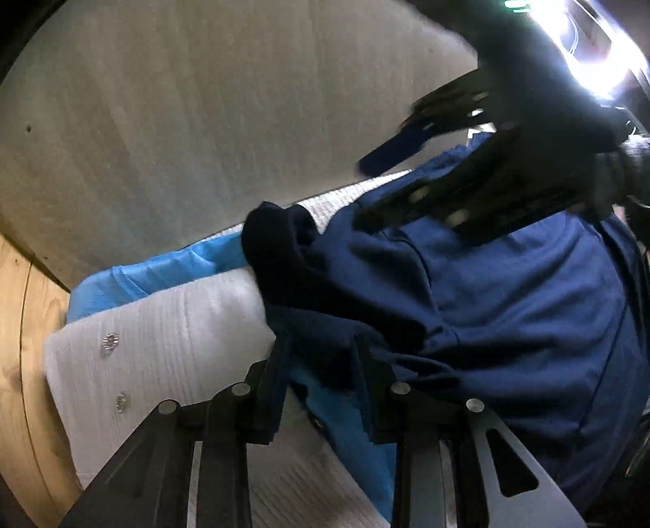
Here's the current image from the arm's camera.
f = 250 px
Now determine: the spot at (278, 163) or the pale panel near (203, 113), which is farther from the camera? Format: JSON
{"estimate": "spot at (278, 163)"}
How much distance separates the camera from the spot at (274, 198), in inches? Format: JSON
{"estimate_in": 9.6}
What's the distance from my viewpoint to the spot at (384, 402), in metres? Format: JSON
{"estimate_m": 0.075}
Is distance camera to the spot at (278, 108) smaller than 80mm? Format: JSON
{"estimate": false}
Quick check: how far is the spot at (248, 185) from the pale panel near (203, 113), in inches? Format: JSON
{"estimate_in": 3.3}
